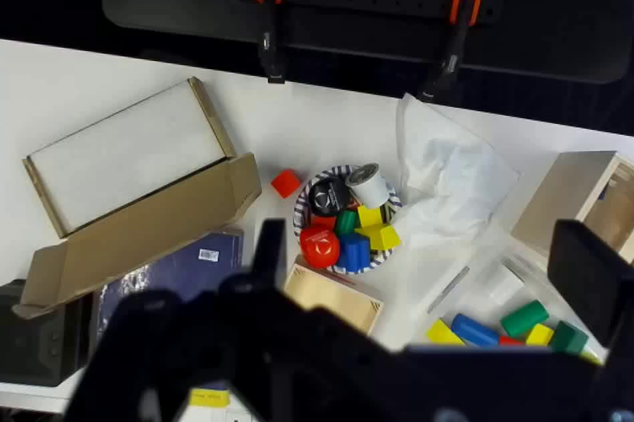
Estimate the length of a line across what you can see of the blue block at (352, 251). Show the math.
Physical size ≈ 5.2 cm
Edges: (352, 233), (352, 271)
Size in the image = 271 − 233 = 38 px
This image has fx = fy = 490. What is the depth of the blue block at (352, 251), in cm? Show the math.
Distance from the camera = focal length × physical size / size in the image = 490 × 5.2 / 38 = 67.1 cm
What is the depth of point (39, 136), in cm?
69.5
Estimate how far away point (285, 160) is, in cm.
69.5
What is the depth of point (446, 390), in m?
0.077
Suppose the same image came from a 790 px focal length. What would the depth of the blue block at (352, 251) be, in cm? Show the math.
Distance from the camera = focal length × physical size / size in the image = 790 × 5.2 / 38 = 108.1 cm
